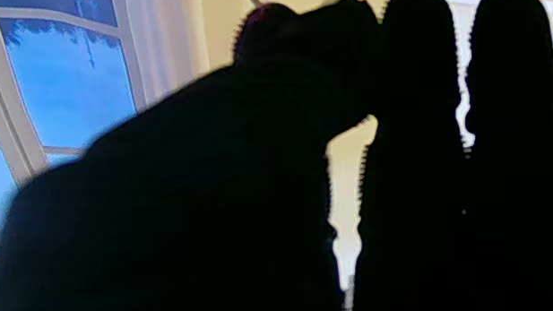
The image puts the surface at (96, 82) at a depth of 728mm.
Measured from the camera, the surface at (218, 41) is 565mm away.
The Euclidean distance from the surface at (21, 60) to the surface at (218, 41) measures 356mm.
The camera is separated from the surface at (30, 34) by 749mm.
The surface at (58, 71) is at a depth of 755mm.
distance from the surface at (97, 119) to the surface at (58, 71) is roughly 80mm
